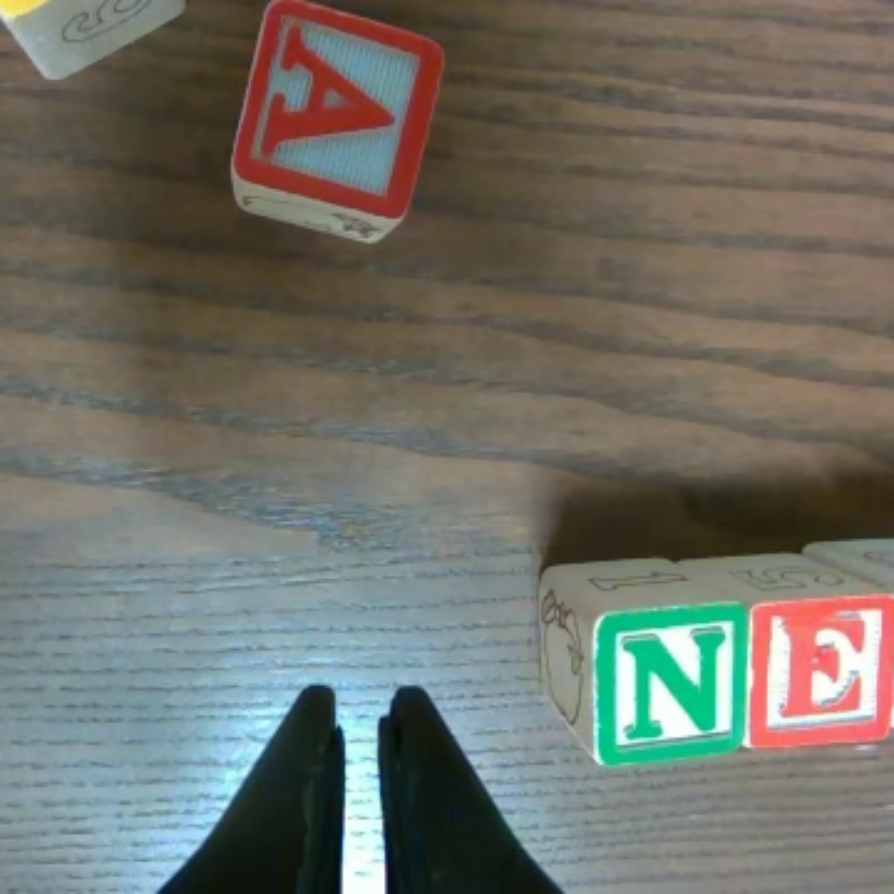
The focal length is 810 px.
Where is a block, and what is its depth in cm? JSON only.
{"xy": [341, 90], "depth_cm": 12.7}
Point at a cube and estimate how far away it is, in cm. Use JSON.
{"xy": [644, 684], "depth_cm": 14.7}
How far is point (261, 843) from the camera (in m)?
0.06
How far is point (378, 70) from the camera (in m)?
0.13
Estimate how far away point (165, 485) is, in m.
0.16
